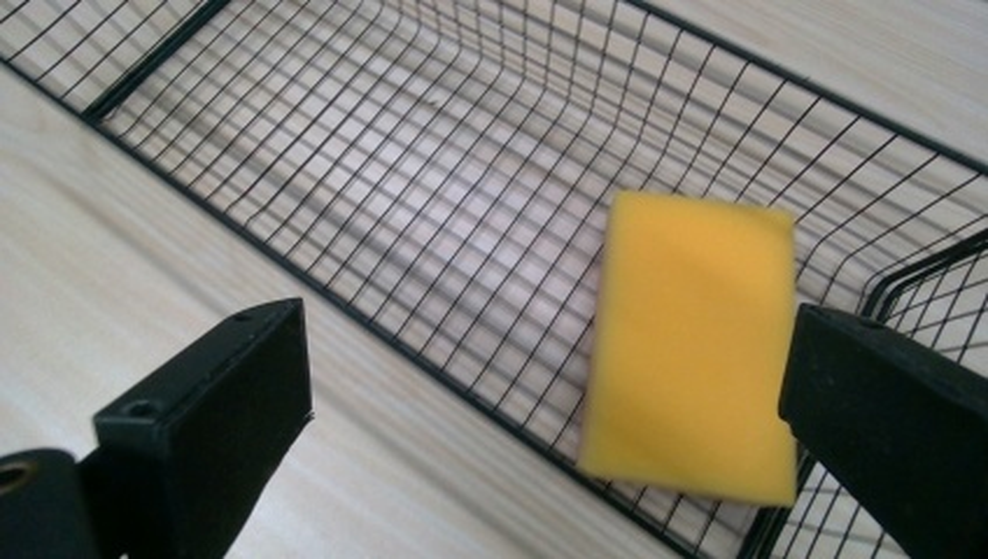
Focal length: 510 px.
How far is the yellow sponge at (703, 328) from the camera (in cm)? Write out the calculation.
Actual size ≈ 10.4 cm
Endpoints: (684, 490), (719, 203)
Size in the image = √((719 − 684)² + (490 − 203)²) = 289 px
Depth = focal length × actual size / size in the image = 510 × 10.4 / 289 = 18.4 cm
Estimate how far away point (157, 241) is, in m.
0.237
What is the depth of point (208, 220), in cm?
24.0
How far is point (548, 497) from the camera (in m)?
0.195
